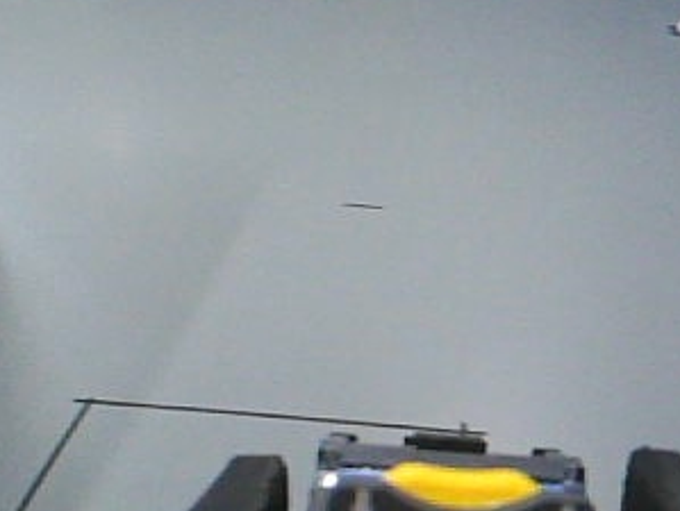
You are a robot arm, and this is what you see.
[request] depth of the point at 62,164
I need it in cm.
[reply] 260.3 cm
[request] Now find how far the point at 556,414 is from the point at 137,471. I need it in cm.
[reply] 63.8 cm
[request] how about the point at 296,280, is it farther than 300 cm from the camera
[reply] nope
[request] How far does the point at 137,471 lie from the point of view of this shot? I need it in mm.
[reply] 1672 mm
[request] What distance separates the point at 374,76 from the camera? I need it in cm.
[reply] 306.5 cm
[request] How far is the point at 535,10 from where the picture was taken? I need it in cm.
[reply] 355.4 cm
